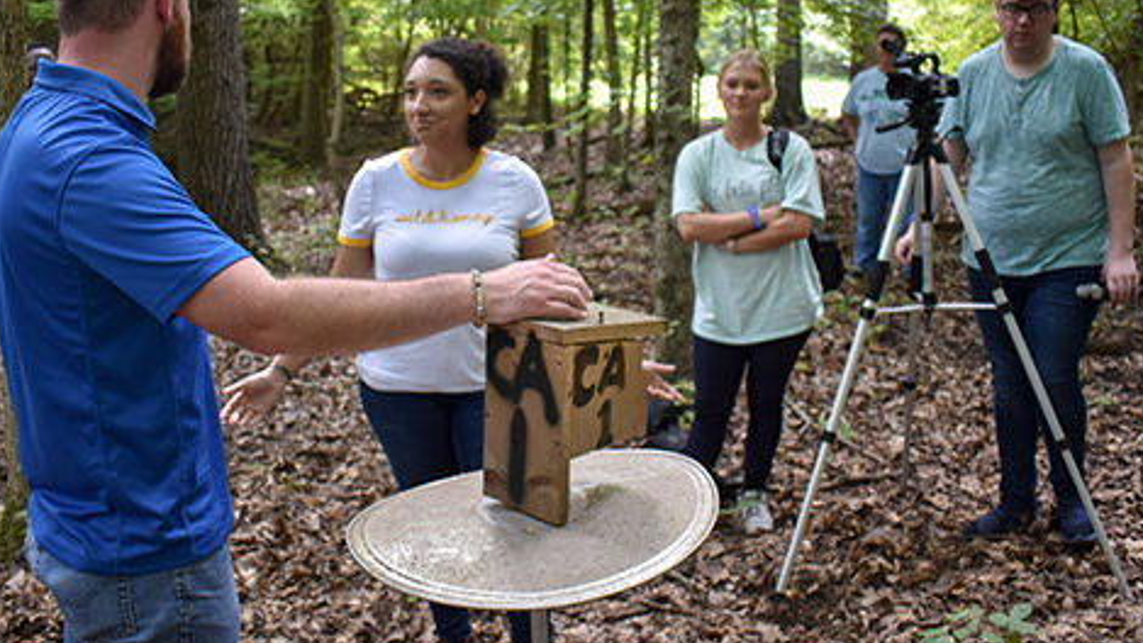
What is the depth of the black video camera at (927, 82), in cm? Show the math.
Edges: (887, 82), (958, 82)
Physical size ≈ 28.2 cm
Apparent size = 958 − 887 = 71 px
Focal length ≈ 890 px
Distance = focal length × physical size ÷ apparent size = 890 × 28.2 ÷ 71 = 353.5 cm
